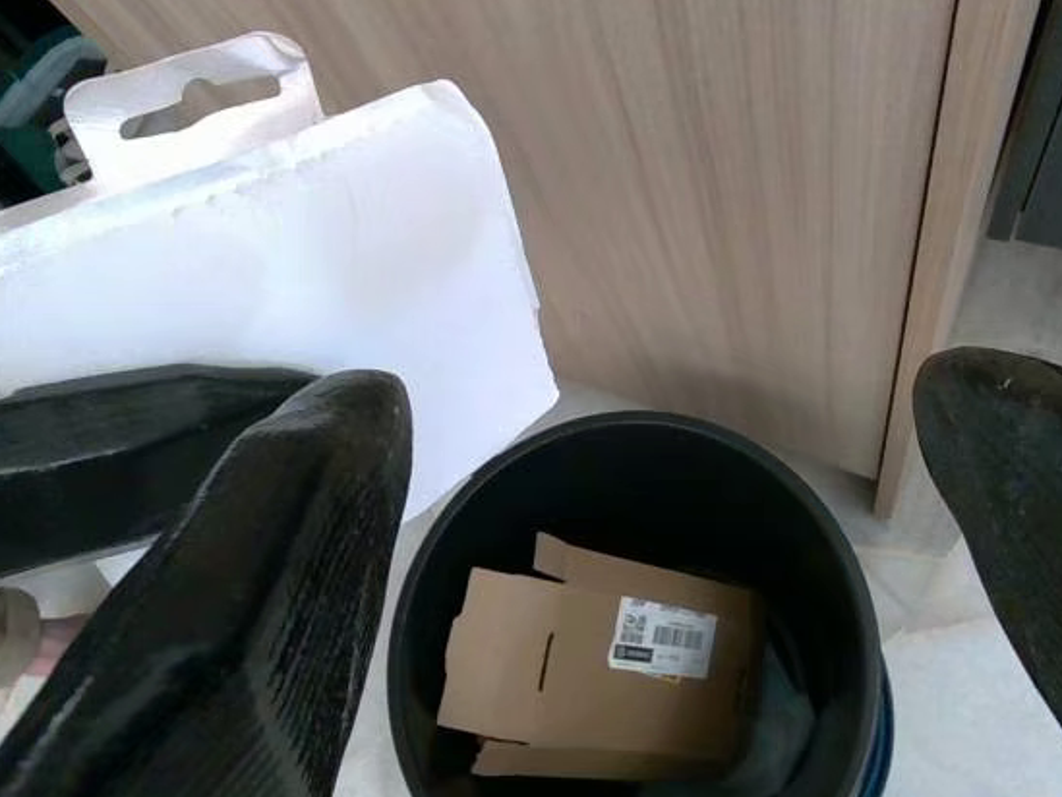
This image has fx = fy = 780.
<question>Tell me the width of the cardboard box at <616, 670> in the real world. Reply in plain English.</question>
<answer>Just about 6.1 in.</answer>
<question>How far is the cardboard box at <616, 670> from where the picture was taken? Reply in plain English.</question>
<answer>Somewhere near 22.5 in.</answer>
